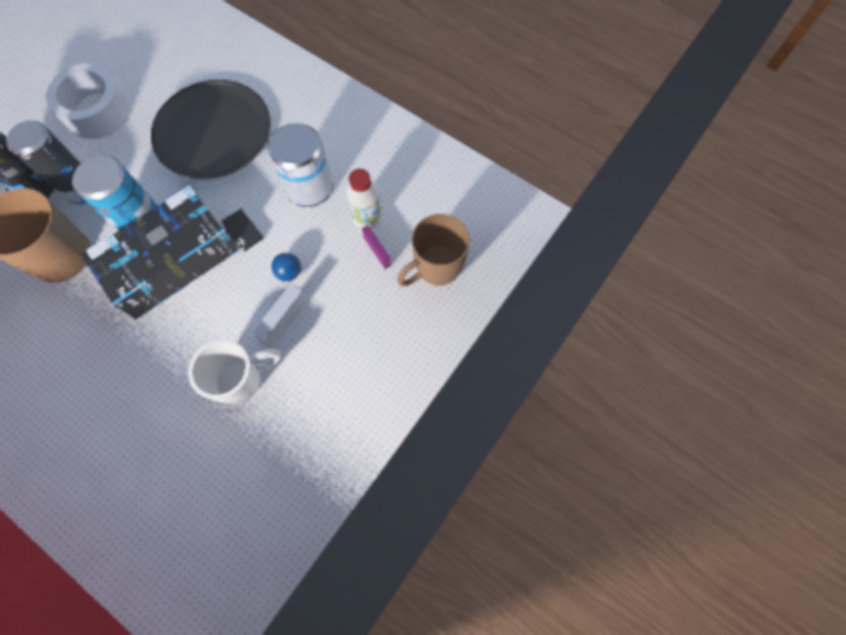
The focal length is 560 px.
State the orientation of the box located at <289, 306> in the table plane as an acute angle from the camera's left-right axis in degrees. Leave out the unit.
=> 57
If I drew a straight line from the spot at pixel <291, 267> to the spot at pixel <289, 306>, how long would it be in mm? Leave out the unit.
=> 61
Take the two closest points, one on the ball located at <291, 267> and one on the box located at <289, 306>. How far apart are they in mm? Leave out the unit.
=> 17
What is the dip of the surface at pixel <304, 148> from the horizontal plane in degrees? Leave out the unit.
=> 1
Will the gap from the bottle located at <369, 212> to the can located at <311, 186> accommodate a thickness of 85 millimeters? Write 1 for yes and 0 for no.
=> 0
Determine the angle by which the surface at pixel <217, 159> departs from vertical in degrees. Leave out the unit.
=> 90
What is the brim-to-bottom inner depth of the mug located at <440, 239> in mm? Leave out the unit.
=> 79
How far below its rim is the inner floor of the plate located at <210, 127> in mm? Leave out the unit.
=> 11
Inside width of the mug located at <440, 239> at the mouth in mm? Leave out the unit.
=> 74
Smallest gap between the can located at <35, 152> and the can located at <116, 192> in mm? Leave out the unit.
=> 52
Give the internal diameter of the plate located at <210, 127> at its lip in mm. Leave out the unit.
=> 183
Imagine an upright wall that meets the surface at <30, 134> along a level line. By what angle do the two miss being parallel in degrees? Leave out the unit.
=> 89
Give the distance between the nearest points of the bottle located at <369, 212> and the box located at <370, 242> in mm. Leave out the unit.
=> 9
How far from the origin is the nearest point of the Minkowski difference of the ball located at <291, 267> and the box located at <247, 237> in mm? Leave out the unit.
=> 48
